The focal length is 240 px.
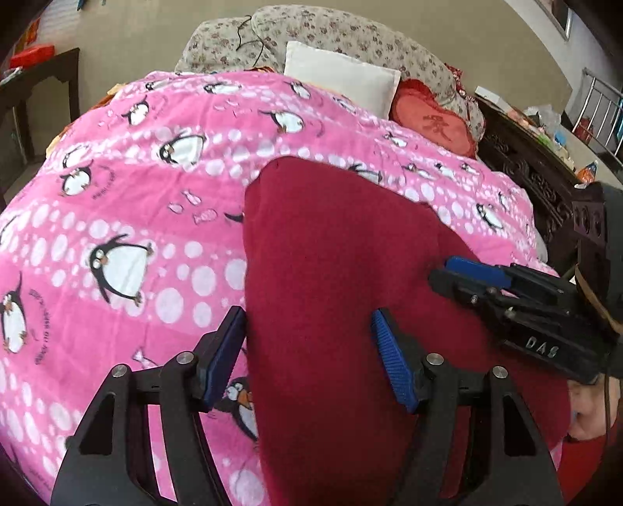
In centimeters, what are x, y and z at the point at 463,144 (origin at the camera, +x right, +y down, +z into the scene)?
(58.8, -41.9, 70.2)

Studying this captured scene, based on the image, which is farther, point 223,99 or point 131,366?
point 223,99

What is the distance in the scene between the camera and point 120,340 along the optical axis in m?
0.108

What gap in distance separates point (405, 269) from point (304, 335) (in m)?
0.081

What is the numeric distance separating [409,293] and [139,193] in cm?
22.3

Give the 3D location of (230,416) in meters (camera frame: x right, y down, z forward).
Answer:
(-0.042, 0.088, 0.105)

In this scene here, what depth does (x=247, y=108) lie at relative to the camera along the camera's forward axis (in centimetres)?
22.4

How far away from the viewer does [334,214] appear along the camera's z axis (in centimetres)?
13.7

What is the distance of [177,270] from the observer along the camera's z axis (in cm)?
14.5

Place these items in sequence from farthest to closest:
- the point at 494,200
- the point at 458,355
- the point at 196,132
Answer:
the point at 494,200
the point at 196,132
the point at 458,355

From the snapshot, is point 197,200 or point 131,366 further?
point 197,200

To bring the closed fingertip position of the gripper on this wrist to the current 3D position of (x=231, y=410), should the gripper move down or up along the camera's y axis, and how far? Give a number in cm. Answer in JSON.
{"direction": "down", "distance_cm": 5.0}

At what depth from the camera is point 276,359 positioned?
9.5 centimetres

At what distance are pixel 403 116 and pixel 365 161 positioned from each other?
2.213 feet

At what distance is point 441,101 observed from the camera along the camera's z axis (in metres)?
0.757

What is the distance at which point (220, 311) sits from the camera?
14.0 centimetres

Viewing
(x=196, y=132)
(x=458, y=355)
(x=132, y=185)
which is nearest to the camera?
(x=458, y=355)

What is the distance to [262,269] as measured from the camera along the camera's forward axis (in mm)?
117

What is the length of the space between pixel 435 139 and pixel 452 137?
88mm

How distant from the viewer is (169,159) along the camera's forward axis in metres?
0.202

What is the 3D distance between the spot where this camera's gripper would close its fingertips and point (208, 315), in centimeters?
6.2

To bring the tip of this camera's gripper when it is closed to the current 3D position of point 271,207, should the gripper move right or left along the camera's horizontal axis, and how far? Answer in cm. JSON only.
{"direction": "left", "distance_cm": 2.2}

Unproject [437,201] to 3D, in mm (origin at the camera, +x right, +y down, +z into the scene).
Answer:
(150, -63, 245)

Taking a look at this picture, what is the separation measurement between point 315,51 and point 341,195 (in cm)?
78.6

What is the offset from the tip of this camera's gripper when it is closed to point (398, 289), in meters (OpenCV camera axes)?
(0.053, -0.015, 0.004)

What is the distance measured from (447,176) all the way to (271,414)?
0.411 meters

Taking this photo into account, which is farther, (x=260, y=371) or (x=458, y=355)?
(x=458, y=355)
